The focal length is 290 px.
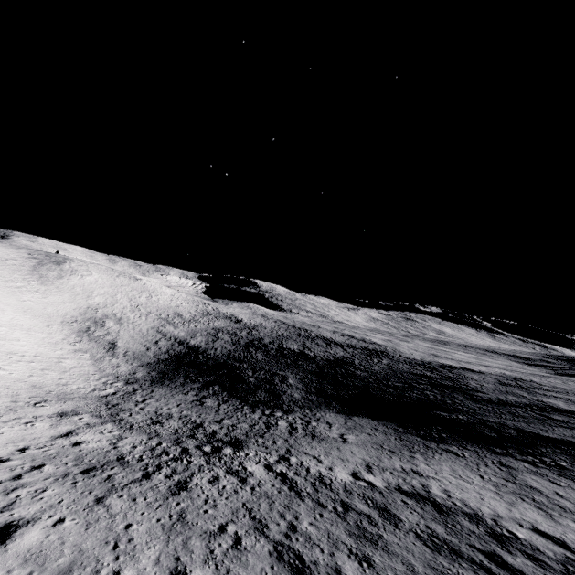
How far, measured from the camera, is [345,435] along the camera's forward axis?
25662mm

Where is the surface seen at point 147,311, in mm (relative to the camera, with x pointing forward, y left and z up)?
(75187, 35959, -6419)

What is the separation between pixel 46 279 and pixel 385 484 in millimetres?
78176

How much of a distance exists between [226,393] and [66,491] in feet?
90.7

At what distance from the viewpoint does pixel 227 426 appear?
86.1 feet

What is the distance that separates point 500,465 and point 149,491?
72.2 feet

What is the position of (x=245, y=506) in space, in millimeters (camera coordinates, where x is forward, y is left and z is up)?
(12350, 1776, -9331)

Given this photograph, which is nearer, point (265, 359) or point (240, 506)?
point (240, 506)

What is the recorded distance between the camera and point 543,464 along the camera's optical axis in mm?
20227

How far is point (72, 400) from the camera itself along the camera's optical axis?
28.6 metres

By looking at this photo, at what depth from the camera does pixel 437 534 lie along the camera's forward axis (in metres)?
11.5

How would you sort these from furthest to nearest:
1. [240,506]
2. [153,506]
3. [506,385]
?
[506,385] > [240,506] > [153,506]

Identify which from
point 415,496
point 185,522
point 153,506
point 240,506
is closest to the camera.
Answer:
point 185,522

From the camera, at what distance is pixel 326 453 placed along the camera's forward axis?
20740mm

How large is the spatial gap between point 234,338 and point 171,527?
6205 centimetres

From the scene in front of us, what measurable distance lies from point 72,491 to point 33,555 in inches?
172

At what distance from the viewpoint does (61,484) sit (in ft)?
40.2

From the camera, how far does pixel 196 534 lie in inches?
394

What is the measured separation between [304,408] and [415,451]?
593 inches

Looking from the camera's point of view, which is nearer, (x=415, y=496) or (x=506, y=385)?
(x=415, y=496)

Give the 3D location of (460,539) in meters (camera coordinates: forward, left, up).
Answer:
(11.29, -6.68, -9.80)

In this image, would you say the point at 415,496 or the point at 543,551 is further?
the point at 415,496

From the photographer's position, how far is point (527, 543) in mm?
11417
